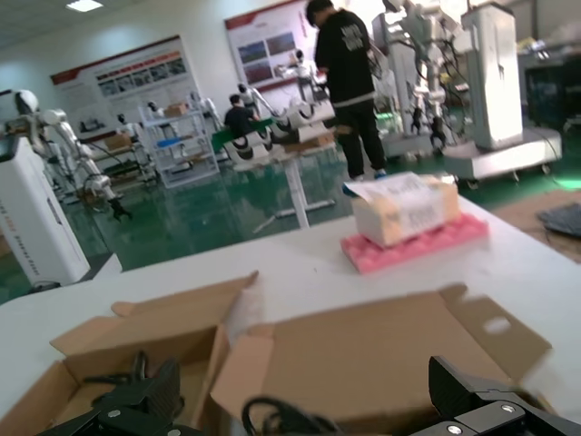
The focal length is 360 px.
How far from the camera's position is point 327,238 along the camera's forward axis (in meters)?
0.747

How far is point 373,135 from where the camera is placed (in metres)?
2.665

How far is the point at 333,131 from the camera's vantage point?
1.869 m

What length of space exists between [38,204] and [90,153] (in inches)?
25.06

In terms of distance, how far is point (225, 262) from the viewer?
2.569 ft

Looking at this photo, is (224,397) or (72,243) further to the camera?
(72,243)

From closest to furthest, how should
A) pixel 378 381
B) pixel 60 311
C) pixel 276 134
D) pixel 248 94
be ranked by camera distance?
pixel 378 381
pixel 60 311
pixel 276 134
pixel 248 94

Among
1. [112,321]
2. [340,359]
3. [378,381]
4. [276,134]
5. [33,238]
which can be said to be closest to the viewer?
[378,381]

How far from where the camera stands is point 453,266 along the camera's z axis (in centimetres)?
52.5

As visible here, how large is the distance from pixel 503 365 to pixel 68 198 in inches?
257.77

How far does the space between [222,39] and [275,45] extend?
869 millimetres

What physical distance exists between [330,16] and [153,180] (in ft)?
14.983

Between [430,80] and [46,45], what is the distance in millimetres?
6496

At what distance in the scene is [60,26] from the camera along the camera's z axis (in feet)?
18.829

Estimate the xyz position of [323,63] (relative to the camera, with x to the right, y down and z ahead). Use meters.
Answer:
(0.222, -1.110, 2.513)

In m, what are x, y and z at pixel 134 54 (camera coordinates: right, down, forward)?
(-2.611, -2.748, 5.845)

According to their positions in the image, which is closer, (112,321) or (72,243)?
(112,321)

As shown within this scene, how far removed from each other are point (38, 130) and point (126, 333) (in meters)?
2.368

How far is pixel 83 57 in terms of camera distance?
19.217 ft

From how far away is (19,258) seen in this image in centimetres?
206.8

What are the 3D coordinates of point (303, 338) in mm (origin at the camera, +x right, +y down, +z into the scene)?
(14, 150, 451)

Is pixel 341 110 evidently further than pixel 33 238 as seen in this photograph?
Yes

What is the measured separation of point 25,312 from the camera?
83.0cm
